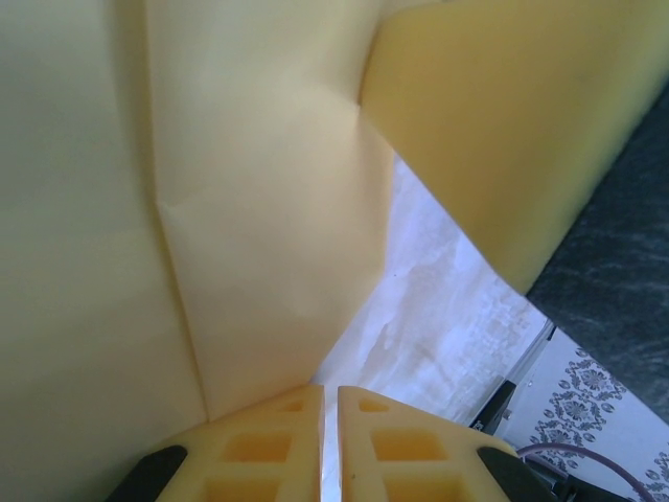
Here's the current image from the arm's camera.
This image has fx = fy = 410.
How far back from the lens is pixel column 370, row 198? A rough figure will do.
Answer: The camera is 0.08 metres from pixel column 370, row 198.
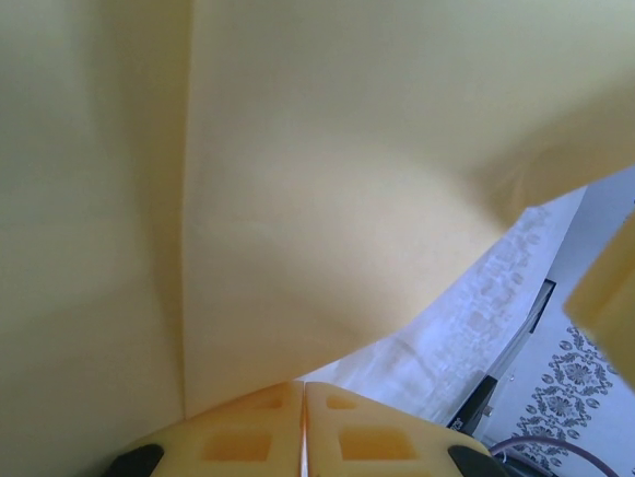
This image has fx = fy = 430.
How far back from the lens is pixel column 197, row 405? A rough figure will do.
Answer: The camera is 0.08 metres from pixel column 197, row 405.
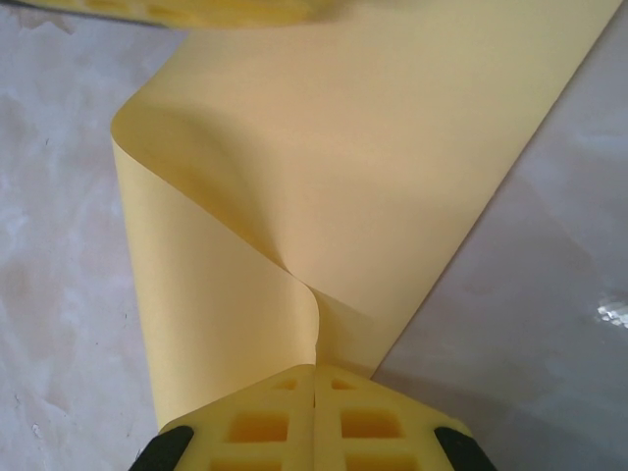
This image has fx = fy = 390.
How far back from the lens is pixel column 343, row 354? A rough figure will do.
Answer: The camera is 0.09 metres from pixel column 343, row 354.
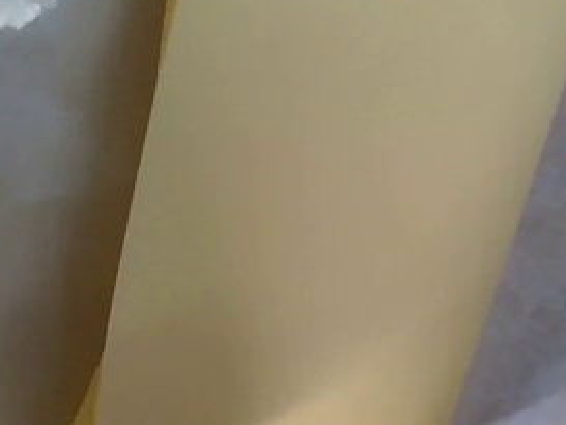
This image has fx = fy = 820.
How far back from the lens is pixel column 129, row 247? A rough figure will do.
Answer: The camera is 0.09 metres from pixel column 129, row 247.
